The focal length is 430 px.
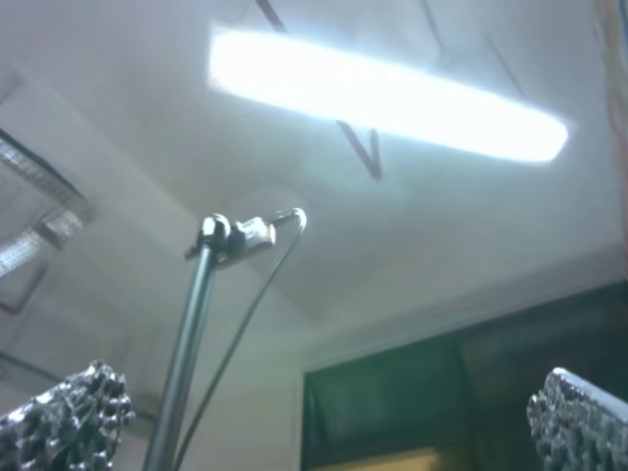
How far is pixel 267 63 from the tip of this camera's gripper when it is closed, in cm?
120.8

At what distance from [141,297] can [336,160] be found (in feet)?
5.81

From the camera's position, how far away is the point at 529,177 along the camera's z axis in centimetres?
201.0

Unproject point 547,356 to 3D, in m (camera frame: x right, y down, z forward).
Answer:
(1.393, 0.721, 2.443)

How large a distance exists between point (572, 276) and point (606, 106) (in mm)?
1174

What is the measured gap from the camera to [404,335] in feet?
10.19

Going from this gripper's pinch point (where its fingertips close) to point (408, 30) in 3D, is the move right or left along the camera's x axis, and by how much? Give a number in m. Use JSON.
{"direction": "right", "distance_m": 0.352}

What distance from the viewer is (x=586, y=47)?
1543 millimetres

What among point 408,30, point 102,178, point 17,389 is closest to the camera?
point 408,30

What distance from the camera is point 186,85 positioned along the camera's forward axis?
1.79m

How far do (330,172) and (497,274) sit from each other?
1.27 meters

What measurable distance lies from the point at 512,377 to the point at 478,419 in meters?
0.32

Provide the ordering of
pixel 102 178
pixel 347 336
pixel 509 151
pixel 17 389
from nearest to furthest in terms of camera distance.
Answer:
pixel 509 151 < pixel 102 178 < pixel 347 336 < pixel 17 389

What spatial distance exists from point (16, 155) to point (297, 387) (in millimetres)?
2415

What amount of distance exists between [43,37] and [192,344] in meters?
1.84

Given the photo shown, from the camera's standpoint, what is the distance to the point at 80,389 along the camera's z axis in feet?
0.27

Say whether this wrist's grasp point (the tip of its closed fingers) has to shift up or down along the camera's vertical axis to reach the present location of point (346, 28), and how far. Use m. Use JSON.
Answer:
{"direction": "up", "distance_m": 0.814}

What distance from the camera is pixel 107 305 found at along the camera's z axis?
3.05 m

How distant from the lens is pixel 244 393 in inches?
142.06

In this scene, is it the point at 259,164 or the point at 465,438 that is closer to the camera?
the point at 259,164

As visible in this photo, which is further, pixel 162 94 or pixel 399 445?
pixel 399 445

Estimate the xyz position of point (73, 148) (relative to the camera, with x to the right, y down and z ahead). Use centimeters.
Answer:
(-113.5, -41.4, 206.7)

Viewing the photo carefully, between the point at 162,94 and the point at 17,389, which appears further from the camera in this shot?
the point at 17,389

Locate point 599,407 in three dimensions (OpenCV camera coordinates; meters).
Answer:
(0.051, 0.031, 0.072)

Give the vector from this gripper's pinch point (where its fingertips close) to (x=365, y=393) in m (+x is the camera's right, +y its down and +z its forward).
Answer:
(0.368, 1.090, 2.918)

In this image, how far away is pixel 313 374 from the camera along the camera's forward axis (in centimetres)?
337.2

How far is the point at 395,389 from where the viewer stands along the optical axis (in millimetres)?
2900
